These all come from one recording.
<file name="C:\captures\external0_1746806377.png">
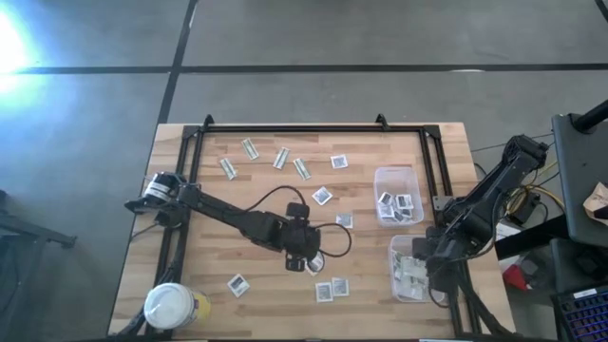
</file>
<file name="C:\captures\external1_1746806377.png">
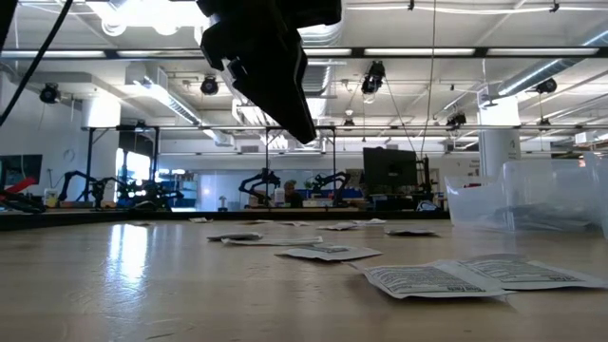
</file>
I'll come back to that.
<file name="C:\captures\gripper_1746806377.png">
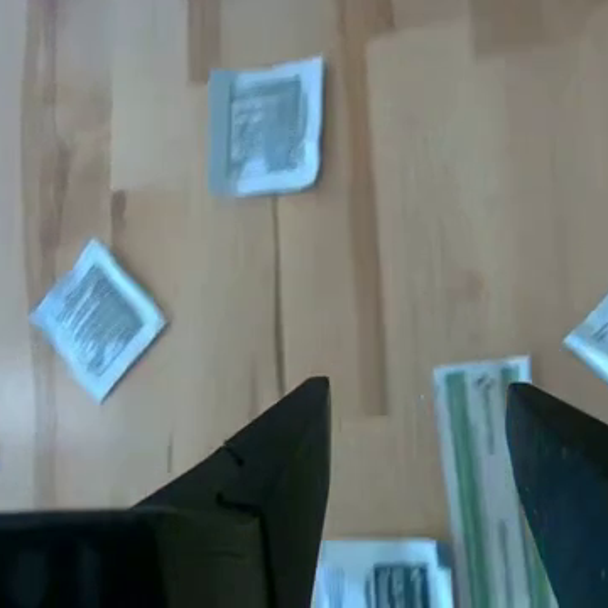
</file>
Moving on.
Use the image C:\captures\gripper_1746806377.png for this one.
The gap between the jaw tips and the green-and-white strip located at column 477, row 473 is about 9.7 cm.
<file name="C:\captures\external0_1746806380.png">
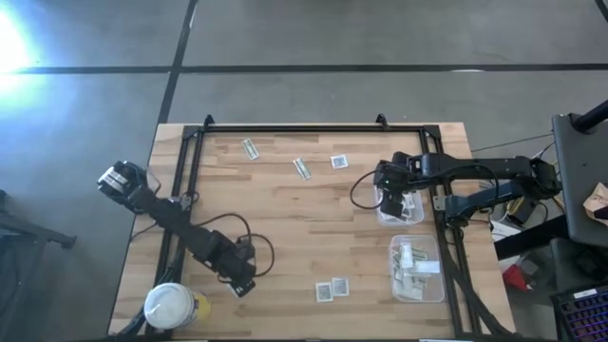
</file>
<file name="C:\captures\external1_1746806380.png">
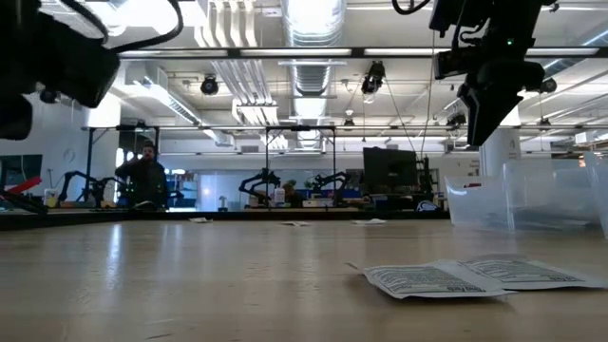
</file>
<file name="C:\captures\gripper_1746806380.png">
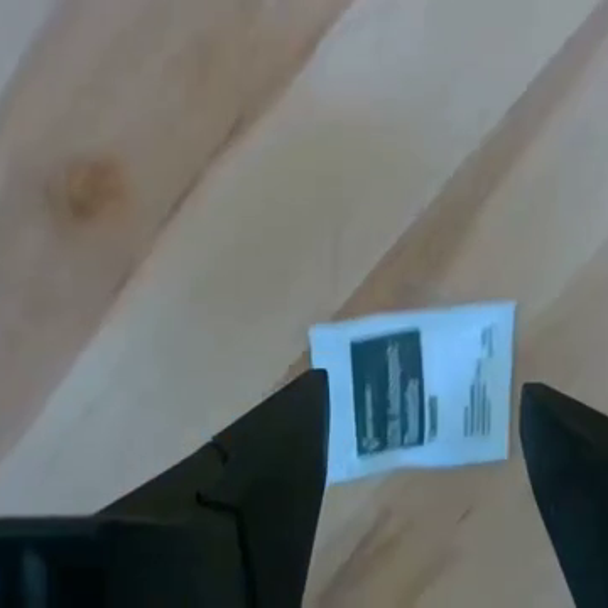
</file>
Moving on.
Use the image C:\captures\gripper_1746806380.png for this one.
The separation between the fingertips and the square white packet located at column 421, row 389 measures 4.8 cm.
